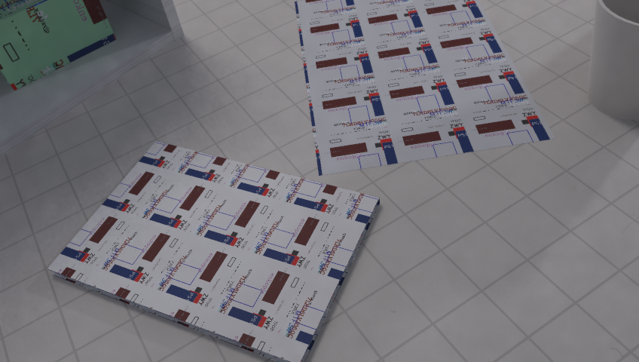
- range to the book at <222, 248>: 46.2 centimeters.
- range to the point at <56, 99>: 61.5 centimeters.
- range to the point at <150, 202>: 50.5 centimeters.
- range to the point at <496, 58>: 59.5 centimeters.
- range to the point at <155, 224>: 48.7 centimeters.
- range to the point at <290, 340>: 40.1 centimeters.
